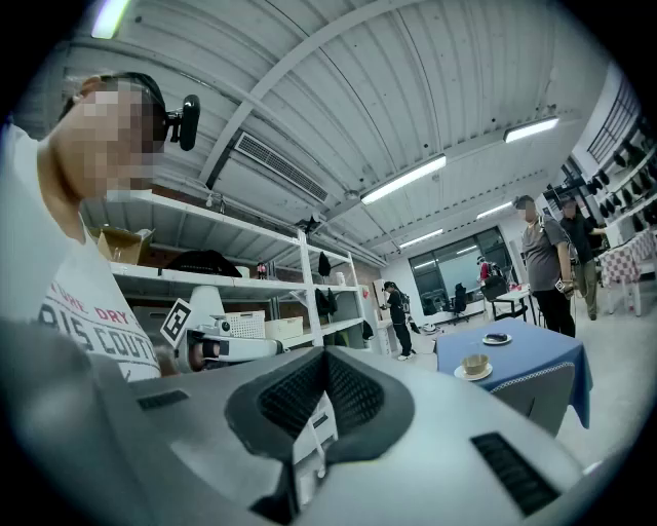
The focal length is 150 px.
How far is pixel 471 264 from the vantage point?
395.1 centimetres

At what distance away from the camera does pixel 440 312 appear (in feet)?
14.111

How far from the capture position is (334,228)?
3.235 m

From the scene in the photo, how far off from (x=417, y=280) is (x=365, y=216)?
11.359ft

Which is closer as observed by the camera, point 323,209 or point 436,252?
point 323,209

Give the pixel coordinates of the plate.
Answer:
[491, 342]

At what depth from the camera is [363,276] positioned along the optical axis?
13.750 ft

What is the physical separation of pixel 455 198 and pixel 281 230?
371.9 centimetres

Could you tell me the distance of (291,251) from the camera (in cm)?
154.7

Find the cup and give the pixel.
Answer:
[473, 367]

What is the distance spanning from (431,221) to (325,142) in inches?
123.25

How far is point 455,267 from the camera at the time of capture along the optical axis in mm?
4297

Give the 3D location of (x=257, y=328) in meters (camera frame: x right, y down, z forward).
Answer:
(-0.435, 0.366, 0.868)

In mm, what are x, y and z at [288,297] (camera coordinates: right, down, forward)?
(-484, 356, 1867)

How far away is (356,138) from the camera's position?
1426 millimetres

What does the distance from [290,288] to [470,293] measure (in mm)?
5515

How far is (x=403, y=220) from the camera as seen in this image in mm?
3384

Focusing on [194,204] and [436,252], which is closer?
[194,204]

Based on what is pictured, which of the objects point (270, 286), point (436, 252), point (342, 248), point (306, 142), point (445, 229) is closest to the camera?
point (270, 286)
